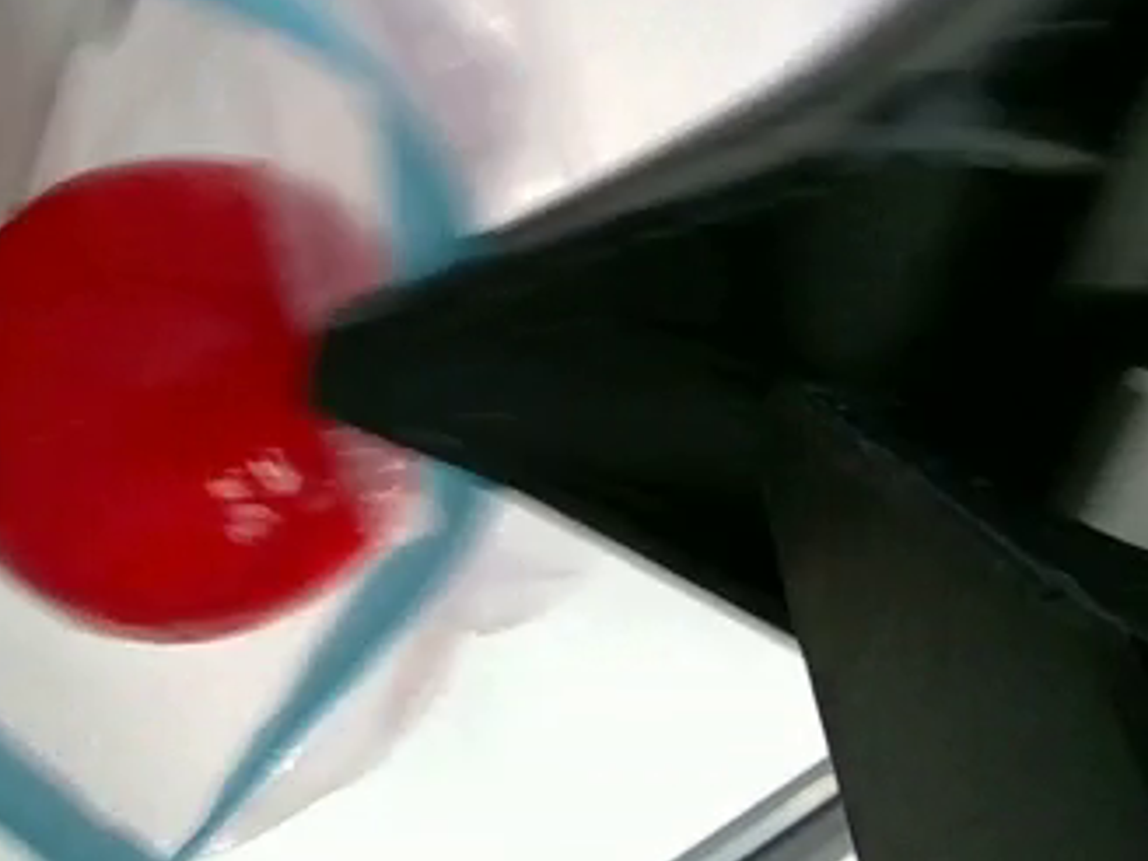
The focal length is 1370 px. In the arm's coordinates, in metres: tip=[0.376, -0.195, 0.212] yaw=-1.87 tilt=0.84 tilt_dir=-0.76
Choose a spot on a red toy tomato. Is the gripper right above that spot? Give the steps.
Red toy tomato: pixel (169, 488)
Spot straight below the gripper: (254, 345)
Error right in the picture: about -0.012 m
Error up in the picture: about -0.018 m
Picture right, in the arm's axes = (cos(yaw), sin(yaw)) = (cos(-1.87), sin(-1.87)) = (-0.295, -0.956)
Picture up, in the arm's axes = (-sin(yaw), cos(yaw)) = (0.956, -0.295)
Move = error right * picture right + error up * picture up = -0.012 * (-0.295, -0.956) + (-0.018) * (0.956, -0.295) = (-0.014, 0.017) m
Goal = tip + move = (0.376, -0.195) + (-0.014, 0.017) = (0.362, -0.178) m
Distance to move = sqrt((-0.014)^2 + 0.017^2) = 0.022 m
Lined up (within 0.02 m)? 0.022 >= 0.02, so no
